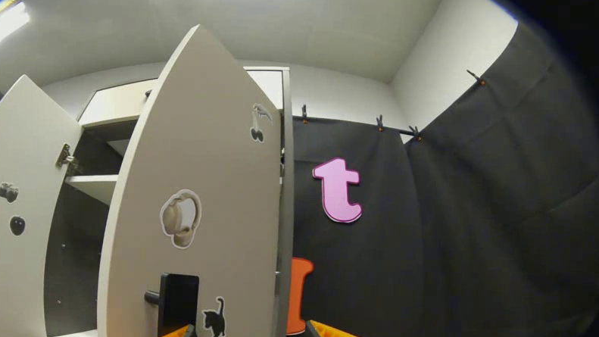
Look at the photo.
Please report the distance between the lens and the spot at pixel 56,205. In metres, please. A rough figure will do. Roughly 0.30 metres
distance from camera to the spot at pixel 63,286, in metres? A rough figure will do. Roughly 0.27 metres
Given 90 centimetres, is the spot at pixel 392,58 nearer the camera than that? No
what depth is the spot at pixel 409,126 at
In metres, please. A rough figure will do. Roughly 1.03 metres
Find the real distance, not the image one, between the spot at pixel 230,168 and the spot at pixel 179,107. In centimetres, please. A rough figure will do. Roughly 9 centimetres
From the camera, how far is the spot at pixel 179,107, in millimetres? Roughly 189 millimetres
